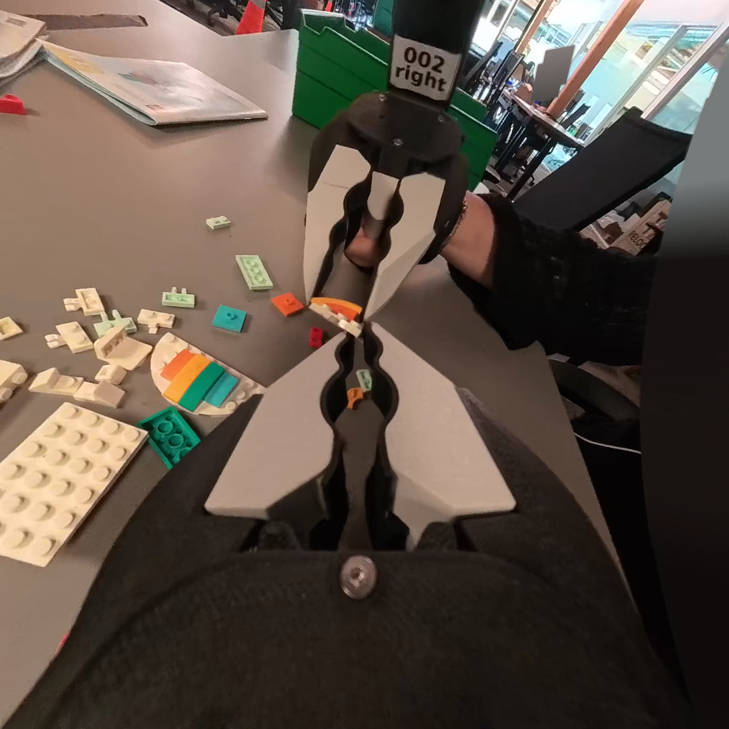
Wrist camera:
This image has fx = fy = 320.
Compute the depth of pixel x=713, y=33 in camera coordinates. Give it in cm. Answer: 394.9 centimetres
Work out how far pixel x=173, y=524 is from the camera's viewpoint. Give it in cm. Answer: 6.1 centimetres
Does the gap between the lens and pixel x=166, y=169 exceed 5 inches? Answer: Yes
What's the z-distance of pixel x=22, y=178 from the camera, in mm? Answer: 193 millimetres
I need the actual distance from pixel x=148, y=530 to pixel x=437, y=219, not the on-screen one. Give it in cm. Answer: 17.9 centimetres
